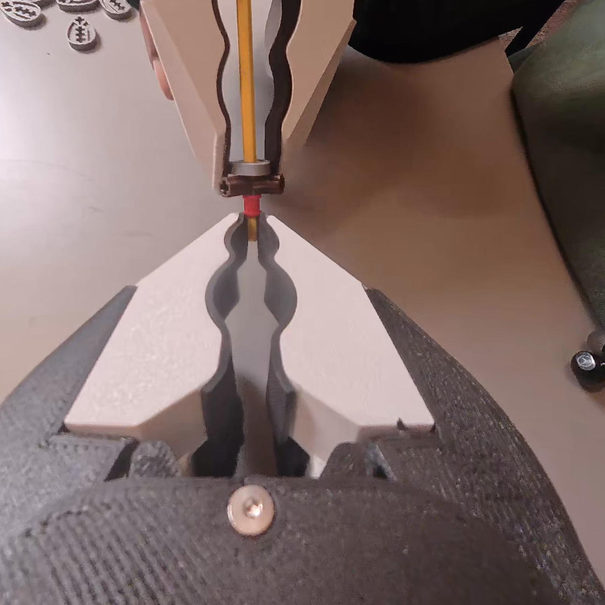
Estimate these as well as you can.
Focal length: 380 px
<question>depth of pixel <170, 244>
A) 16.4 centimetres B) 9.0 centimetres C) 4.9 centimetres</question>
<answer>A)</answer>
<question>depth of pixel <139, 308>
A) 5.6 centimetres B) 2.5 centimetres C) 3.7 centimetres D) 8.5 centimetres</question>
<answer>D)</answer>
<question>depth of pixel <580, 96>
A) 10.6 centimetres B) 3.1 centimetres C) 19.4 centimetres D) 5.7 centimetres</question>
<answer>C)</answer>
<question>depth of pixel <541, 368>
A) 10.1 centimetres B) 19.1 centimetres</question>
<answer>B)</answer>
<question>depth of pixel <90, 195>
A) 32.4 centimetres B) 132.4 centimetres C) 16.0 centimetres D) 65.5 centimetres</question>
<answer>C)</answer>
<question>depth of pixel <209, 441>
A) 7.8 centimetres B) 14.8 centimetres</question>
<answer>B)</answer>
